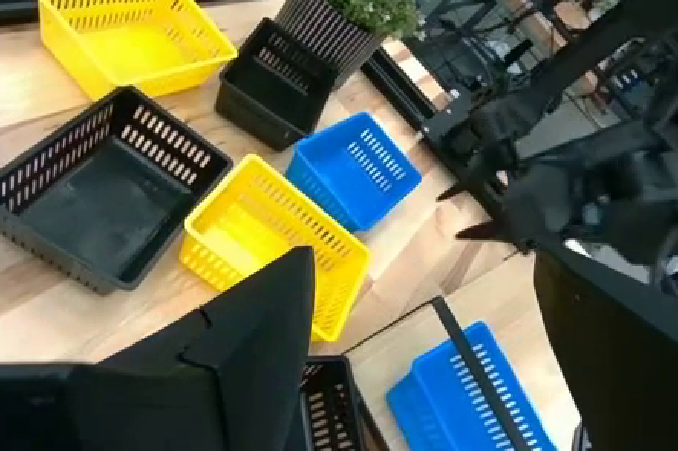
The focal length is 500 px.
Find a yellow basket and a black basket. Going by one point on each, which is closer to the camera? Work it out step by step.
Yellow basket: pixel (130, 32), depth ≈ 52.1 cm
Black basket: pixel (92, 199), depth ≈ 39.8 cm
Comparison: 39.8 < 52.1
Answer: black basket
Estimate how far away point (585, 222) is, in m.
0.384
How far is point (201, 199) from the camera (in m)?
0.431
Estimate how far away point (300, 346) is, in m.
0.093
